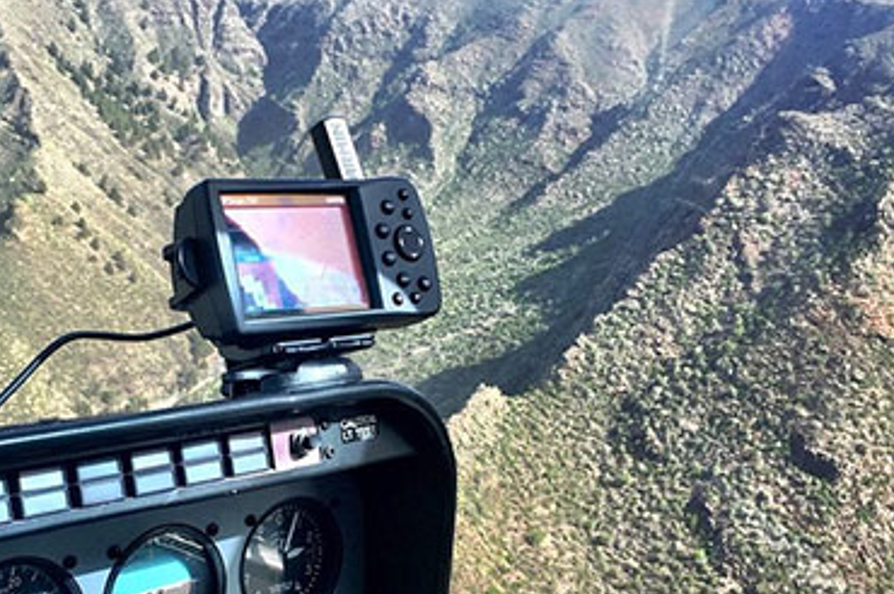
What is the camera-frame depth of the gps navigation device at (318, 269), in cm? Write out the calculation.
Edge pixels: (162, 255), (436, 255)
Actual span across the line of sight ≈ 14.5 cm
Span in the image = 436 - 162 = 274 px
Focal length ≈ 990 px
Depth = focal length · actual span / span in the image = 990 · 14.5 / 274 = 52.4 cm
